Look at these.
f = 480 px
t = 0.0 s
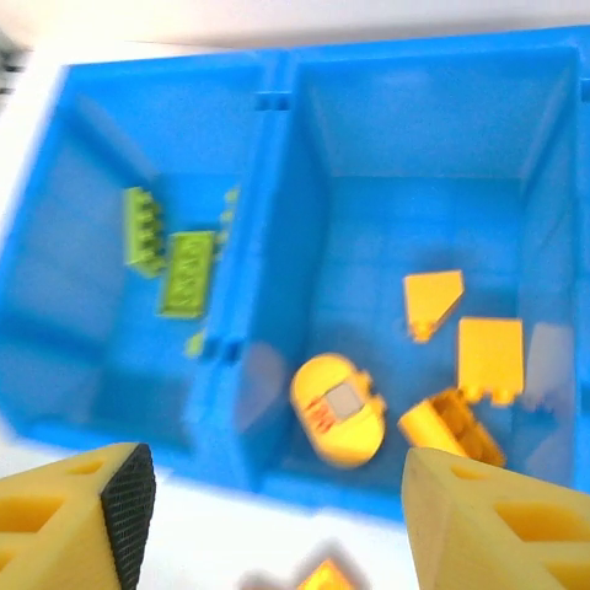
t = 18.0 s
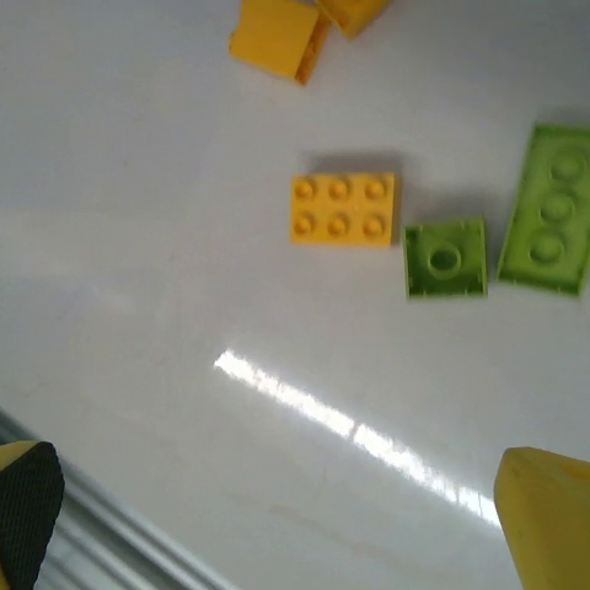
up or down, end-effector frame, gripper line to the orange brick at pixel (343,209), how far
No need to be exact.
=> Moving 9 mm up aligns it.
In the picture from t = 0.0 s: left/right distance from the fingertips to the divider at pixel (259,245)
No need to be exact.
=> 7 mm to the left, approximately.
